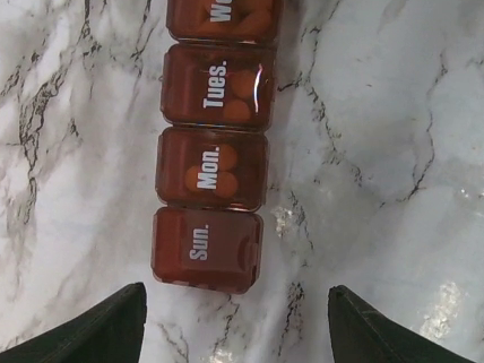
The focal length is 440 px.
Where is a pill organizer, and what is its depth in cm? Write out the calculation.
Pixel: (223, 9)
Opposite edges: (169, 122), (263, 130)
Span in pixels = sqrt((263 - 169)**2 + (130 - 122)**2) = 94 px
Actual span ~ 3.5 cm
Depth = focal length * actual span / span in pixels = 440 * 3.5 / 94 = 16.4 cm
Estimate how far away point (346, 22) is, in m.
0.167
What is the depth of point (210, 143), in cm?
15.6
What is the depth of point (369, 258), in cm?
17.2
